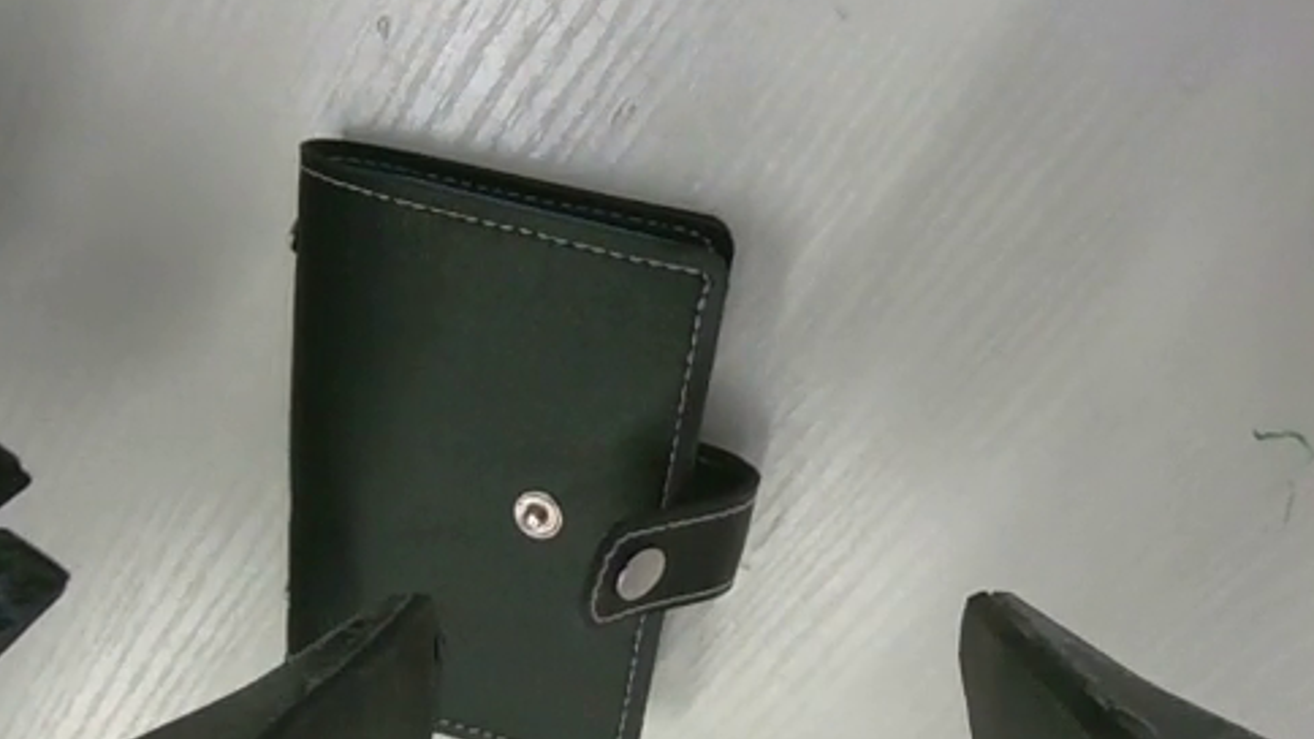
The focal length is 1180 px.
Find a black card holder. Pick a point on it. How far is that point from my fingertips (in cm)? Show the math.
Where the fingertips would meet: at (695, 615), depth: about 15.0 cm
Black card holder: at (509, 484), depth: about 20.4 cm
Ahead = object depth - fingertip depth = 20.4 - 15.0 = 5.4 cm
Right of the fingertips: about -3.3 cm
Down from the fingertips: about -1.6 cm
Straight-line distance = sqrt(ahead^2 + right^2 + down^2) = sqrt(5.4^2 + (-3.3)^2 + (-1.6)^2) = 6.5 cm
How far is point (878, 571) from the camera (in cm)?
22.1
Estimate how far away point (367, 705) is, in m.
0.120
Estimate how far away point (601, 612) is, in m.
0.189
